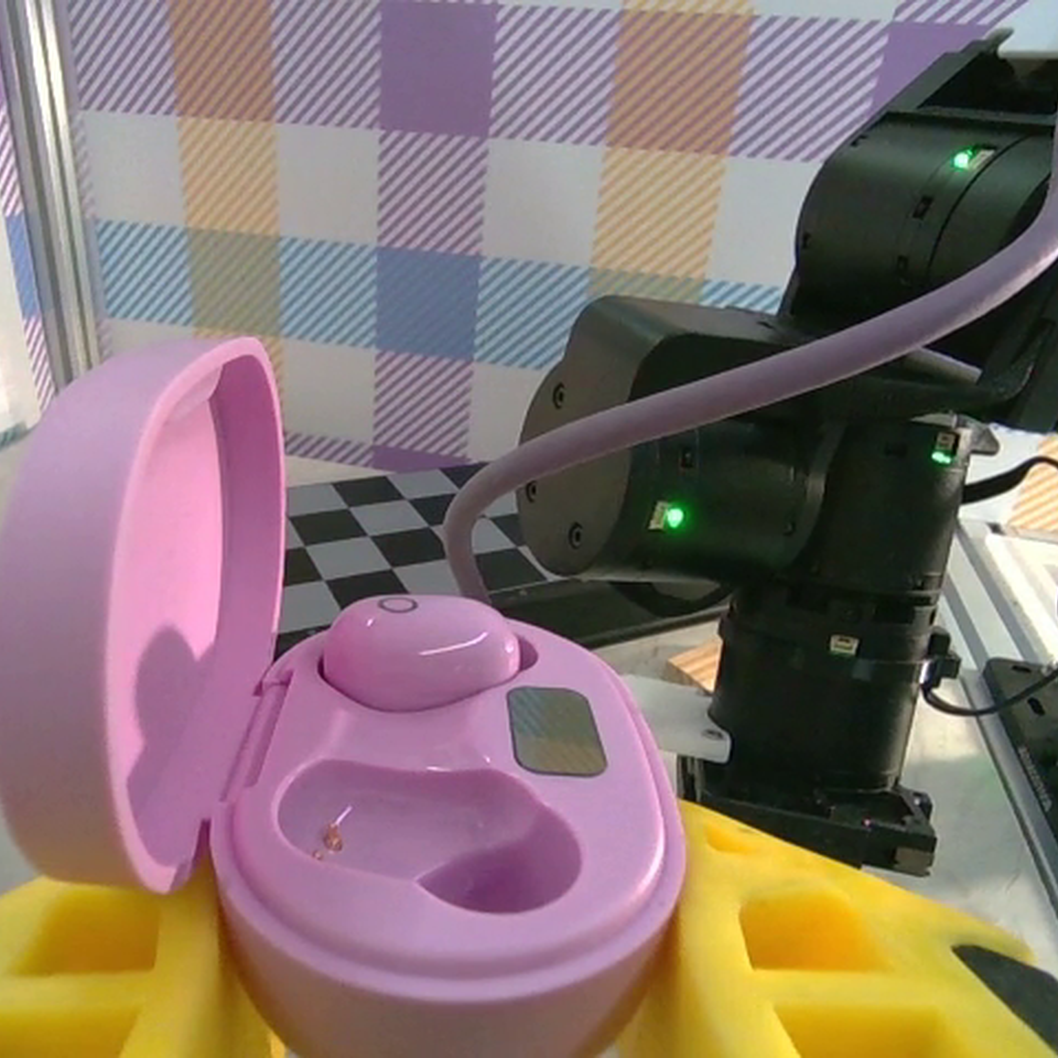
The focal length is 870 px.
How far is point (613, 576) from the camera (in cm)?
21.4
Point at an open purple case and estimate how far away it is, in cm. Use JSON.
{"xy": [479, 937], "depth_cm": 6.5}
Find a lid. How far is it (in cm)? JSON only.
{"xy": [115, 607], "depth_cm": 6.2}
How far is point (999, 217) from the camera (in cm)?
19.3
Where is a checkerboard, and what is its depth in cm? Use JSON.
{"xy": [380, 541], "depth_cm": 51.8}
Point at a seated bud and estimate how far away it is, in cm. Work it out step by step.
Position in the image: (417, 649)
Edge pixels: (322, 653), (519, 653)
Size in the image = 519 - 322 = 197 px
True size: about 2.1 cm
Distance from the camera = focal length * true size / size in the image = 870 * 2.1 / 197 = 9.3 cm
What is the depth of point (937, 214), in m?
0.20
